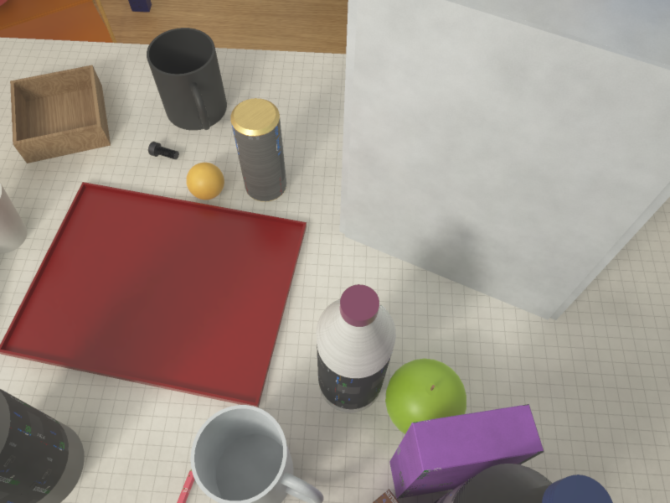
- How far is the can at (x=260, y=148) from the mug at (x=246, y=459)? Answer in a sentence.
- The segment joining the can at (x=260, y=148) and the mug at (x=246, y=459) has a length of 12.8 inches.
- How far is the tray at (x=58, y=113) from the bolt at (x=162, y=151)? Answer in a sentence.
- The segment joining the tray at (x=58, y=113) and the bolt at (x=162, y=151) has a length of 6.7 inches.
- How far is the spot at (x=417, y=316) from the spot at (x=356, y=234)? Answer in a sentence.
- The segment joining the spot at (x=417, y=316) and the spot at (x=356, y=234) has a length of 4.7 inches.
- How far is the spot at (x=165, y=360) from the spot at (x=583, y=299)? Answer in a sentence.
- The segment joining the spot at (x=165, y=360) and the spot at (x=583, y=299) has a length of 18.8 inches.
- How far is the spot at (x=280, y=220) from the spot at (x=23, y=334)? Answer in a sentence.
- The segment joining the spot at (x=280, y=220) and the spot at (x=23, y=334) has a length of 12.3 inches.
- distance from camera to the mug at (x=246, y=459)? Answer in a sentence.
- The z-distance from the camera to the mug at (x=246, y=459) is 22.7 inches.
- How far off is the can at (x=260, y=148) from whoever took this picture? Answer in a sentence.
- From where the picture was taken, the can at (x=260, y=148) is about 25.0 inches away.
